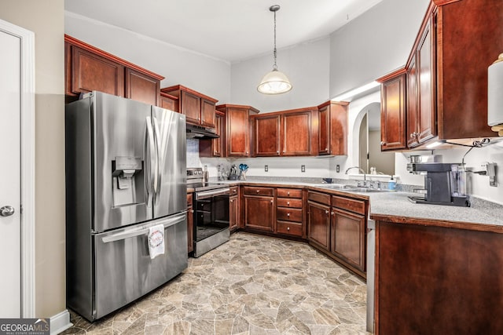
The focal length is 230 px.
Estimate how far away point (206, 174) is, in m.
4.213
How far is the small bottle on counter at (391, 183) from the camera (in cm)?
288.5
